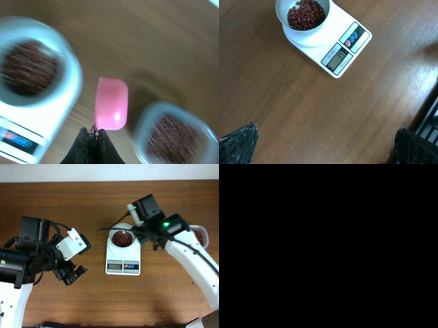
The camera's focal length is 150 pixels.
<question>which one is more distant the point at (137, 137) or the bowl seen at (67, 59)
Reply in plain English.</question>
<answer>The more distant is the point at (137, 137).</answer>
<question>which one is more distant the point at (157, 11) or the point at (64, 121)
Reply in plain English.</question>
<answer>The more distant is the point at (157, 11).</answer>
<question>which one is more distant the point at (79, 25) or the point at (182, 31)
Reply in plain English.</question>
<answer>The more distant is the point at (182, 31).</answer>
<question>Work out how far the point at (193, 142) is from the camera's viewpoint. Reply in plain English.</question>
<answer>That's 324 millimetres.</answer>
